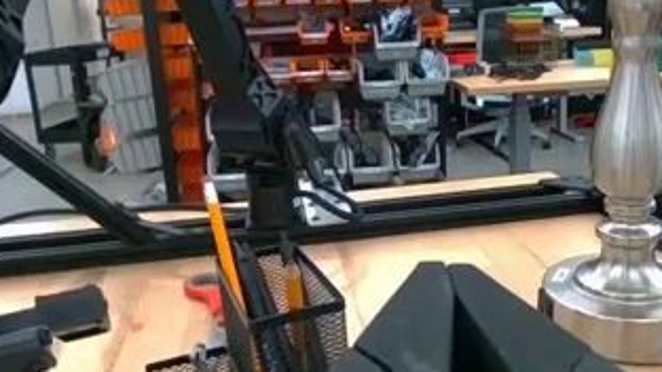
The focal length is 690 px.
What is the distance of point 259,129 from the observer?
678 millimetres

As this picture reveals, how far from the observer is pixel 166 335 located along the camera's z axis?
560 millimetres

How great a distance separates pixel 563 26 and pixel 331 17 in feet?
3.984

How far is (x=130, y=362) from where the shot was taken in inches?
20.47

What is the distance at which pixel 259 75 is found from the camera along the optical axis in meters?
0.685

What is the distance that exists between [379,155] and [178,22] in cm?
88.4

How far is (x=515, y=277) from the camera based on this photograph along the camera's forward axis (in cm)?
60.4

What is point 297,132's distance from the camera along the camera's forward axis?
2.349ft

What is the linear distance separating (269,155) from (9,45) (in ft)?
1.042

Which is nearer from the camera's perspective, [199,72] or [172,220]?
[172,220]

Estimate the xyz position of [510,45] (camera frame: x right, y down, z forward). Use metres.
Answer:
(0.725, -0.564, 2.684)

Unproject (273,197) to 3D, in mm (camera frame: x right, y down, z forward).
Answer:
(-58, 12, 726)

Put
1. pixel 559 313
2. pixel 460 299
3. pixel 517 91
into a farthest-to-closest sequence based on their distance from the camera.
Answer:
pixel 517 91, pixel 559 313, pixel 460 299

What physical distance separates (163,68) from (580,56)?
5.318 ft

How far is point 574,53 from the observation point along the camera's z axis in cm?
297.4

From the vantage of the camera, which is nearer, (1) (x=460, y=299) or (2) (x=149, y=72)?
(1) (x=460, y=299)

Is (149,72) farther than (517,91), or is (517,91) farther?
(149,72)

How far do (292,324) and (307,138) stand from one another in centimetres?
38.0

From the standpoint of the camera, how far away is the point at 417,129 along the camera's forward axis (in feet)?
7.584

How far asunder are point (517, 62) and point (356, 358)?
270.7cm

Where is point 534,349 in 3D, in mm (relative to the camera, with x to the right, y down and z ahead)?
(22, 17, 72)

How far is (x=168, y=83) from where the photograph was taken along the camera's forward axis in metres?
2.548

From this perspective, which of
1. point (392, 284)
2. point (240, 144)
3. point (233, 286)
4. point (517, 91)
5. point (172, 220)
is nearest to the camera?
point (233, 286)
